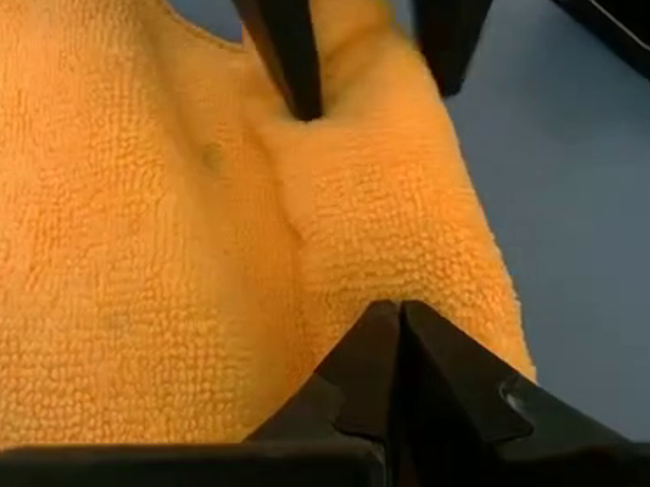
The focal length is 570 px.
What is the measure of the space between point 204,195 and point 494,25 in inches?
4.92

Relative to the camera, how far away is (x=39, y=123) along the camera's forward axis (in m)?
0.14

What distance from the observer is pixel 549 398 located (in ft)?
0.22

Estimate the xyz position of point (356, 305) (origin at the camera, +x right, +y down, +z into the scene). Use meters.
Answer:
(0.006, 0.013, 0.116)

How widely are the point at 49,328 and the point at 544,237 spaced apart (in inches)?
4.88

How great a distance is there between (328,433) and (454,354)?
0.03 metres

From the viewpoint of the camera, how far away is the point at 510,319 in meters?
0.11

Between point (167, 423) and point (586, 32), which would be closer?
point (167, 423)

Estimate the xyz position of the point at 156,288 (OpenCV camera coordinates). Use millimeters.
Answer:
(-37, 10, 126)

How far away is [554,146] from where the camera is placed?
0.568 ft

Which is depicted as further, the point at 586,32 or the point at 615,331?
the point at 586,32

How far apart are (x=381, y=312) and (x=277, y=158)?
0.186 feet

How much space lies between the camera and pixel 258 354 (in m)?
0.12

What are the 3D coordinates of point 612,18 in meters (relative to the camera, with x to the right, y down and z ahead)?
(0.098, -0.077, 0.187)

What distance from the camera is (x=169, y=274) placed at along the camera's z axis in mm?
128

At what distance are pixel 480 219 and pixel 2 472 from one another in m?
0.10

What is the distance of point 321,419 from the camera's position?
0.209 ft

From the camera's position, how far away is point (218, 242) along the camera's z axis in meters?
0.14

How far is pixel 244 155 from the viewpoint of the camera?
151 mm

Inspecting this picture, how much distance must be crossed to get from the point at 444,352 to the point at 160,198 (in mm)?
82

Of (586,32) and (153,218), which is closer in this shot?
(153,218)
